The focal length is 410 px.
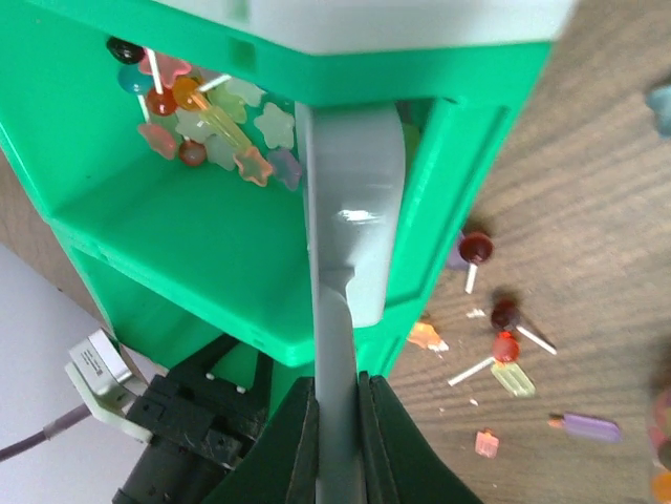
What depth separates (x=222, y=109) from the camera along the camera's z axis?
0.189 meters

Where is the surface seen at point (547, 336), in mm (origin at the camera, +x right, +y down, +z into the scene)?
(108, 42, 204)

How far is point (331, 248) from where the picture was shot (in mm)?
101

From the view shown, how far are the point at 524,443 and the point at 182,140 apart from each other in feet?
0.955

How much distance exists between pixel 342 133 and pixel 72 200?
0.519ft

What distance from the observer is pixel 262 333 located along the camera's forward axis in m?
0.161

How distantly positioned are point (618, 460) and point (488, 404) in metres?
0.077

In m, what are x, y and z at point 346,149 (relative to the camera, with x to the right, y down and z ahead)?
(0.003, -0.022, 0.089)

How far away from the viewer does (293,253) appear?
18.2 centimetres

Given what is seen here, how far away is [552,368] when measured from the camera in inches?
8.58

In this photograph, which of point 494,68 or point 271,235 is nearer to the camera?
point 494,68

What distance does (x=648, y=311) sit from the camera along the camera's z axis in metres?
0.169

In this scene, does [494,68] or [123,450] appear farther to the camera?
[123,450]

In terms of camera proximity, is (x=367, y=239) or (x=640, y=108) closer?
(x=367, y=239)

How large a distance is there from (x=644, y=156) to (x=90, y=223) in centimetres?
21.9

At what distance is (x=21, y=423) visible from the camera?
54.9 cm

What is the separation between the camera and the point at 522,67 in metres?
0.096

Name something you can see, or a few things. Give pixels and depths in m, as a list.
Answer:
- bin [189, 242]: 0.183 m
- pale scoop [354, 210]: 0.095 m
